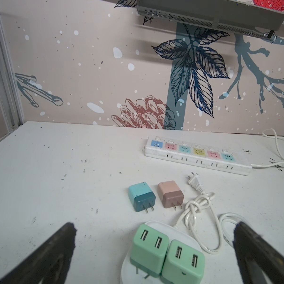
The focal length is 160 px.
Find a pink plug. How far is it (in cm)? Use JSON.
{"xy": [169, 193], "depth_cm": 31.7}
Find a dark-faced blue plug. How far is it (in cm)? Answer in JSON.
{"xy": [141, 198], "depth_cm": 29.8}
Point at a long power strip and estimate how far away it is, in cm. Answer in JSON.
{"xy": [195, 154], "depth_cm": 45.3}
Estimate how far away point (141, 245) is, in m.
0.179
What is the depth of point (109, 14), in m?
0.506
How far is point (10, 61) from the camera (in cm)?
51.1
